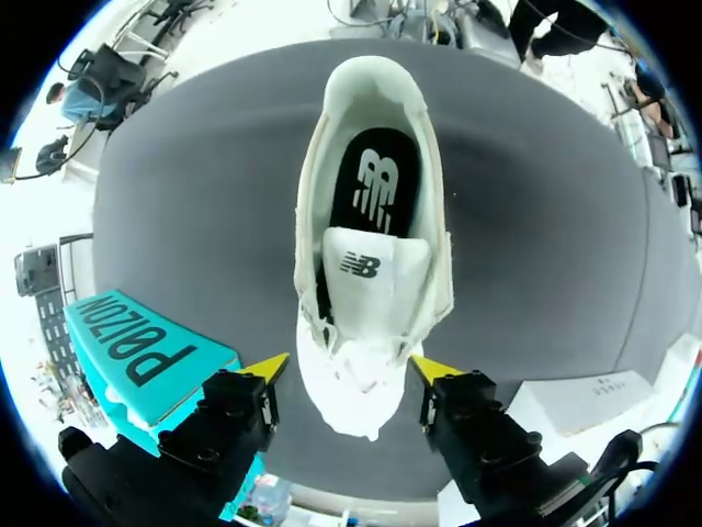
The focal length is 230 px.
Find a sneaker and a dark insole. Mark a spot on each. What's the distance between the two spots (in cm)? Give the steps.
Sneaker: pixel (374, 286), depth: about 11.9 cm
Dark insole: pixel (378, 178), depth: about 15.1 cm
Offset across the image: about 7.2 cm
Depth offset = 15.1 - 11.9 = 3.2 cm
Total distance = sqrt(offset across the image^2 + depth offset^2) = sqrt(7.2^2 + 3.2^2) = 7.9 cm
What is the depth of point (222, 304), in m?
0.244
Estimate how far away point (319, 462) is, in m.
0.268
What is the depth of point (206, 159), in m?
0.220
